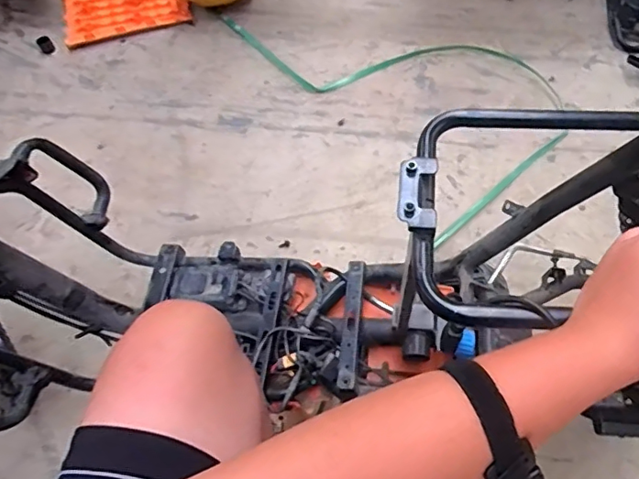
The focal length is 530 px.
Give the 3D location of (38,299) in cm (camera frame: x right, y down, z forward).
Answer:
(-34.2, 7.3, 72.0)

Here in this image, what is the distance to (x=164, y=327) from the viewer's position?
0.56 meters

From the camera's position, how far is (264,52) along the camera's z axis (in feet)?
4.65

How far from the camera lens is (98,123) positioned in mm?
1363

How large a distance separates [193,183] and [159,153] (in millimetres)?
124

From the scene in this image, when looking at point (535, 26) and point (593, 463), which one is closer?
point (593, 463)

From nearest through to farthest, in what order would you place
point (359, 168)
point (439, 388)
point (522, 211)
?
point (439, 388) < point (522, 211) < point (359, 168)

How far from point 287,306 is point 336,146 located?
22.89 inches

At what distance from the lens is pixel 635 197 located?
526 mm

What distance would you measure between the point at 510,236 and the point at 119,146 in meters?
0.98

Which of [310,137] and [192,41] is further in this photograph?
[192,41]

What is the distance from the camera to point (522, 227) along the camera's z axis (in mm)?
651

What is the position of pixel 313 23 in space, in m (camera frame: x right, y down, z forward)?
(-0.014, -0.613, 1.481)

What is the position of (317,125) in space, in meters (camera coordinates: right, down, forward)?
(-0.001, -0.286, 1.310)

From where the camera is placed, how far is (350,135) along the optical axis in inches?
50.64

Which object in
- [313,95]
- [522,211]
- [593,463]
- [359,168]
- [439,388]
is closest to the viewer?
[439,388]

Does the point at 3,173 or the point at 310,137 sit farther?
the point at 310,137

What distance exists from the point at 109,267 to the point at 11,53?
70.1cm

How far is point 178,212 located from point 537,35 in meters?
1.09

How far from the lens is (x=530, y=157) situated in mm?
1222

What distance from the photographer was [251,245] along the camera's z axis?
3.779ft

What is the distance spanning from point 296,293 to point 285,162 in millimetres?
491

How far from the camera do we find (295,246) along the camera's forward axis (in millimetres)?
1152
